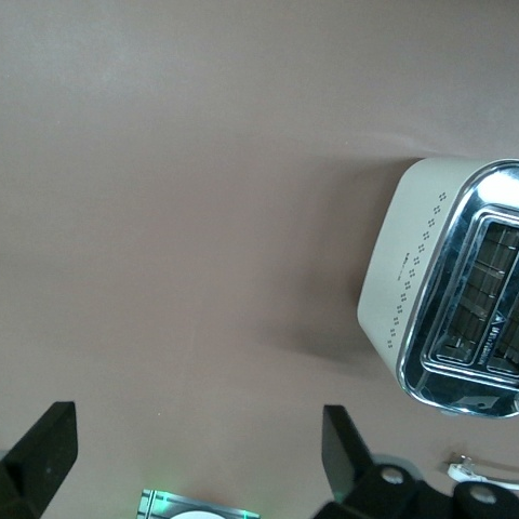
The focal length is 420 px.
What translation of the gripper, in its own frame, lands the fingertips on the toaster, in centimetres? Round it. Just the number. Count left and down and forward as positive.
-25, -1, 25
